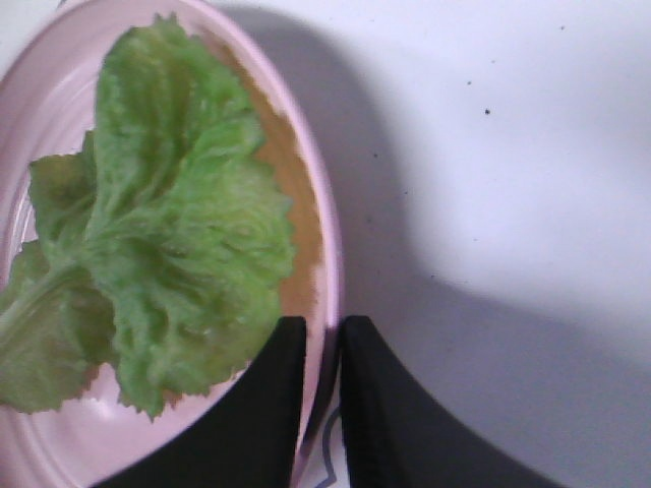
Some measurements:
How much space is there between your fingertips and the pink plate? 5.7 in.
